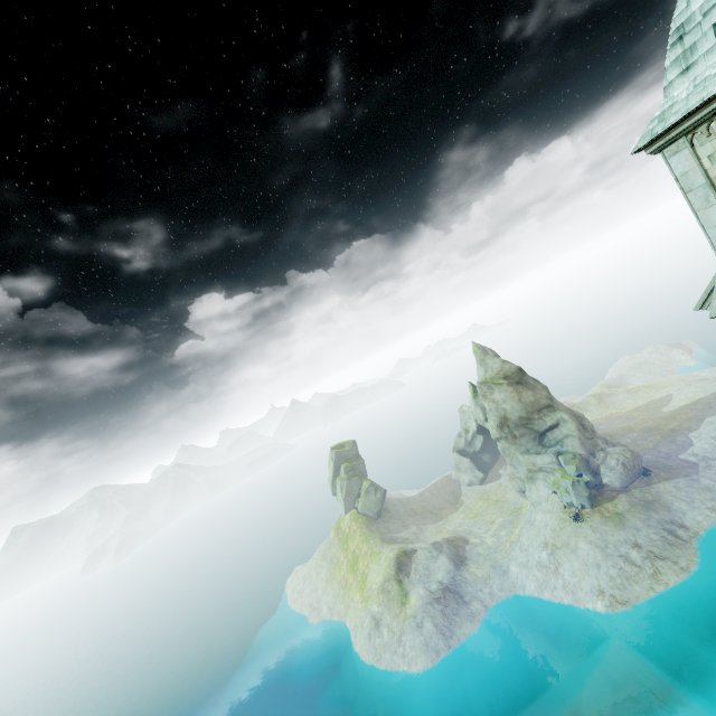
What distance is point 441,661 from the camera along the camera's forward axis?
48281 mm

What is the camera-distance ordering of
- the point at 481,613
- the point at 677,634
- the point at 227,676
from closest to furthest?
the point at 677,634, the point at 481,613, the point at 227,676

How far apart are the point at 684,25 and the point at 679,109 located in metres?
2.59

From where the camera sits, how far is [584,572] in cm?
4716

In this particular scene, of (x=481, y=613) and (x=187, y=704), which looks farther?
(x=187, y=704)

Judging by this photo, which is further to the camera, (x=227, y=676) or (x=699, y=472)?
(x=227, y=676)

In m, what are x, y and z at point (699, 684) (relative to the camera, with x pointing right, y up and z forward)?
(33.41, -31.88, 35.00)

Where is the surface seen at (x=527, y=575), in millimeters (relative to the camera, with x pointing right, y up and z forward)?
(24900, -31967, 52594)

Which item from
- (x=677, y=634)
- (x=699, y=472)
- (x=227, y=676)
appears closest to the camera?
(x=677, y=634)

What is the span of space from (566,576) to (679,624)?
1144cm

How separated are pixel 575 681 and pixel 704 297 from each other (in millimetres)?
49138

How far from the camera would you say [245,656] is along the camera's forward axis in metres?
76.7

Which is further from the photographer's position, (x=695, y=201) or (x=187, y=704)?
(x=187, y=704)

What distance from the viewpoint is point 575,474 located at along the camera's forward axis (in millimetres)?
55906

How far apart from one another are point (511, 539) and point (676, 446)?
33.4 m

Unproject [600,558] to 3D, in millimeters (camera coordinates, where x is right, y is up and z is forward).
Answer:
(31777, -26347, 46969)

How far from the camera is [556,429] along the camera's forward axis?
206 ft

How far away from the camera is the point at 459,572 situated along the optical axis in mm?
58094

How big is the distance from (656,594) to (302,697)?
56289 millimetres

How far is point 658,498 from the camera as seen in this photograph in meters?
52.0

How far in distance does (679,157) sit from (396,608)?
63.7 m

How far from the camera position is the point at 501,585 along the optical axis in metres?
54.2

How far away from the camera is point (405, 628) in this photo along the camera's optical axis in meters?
52.5
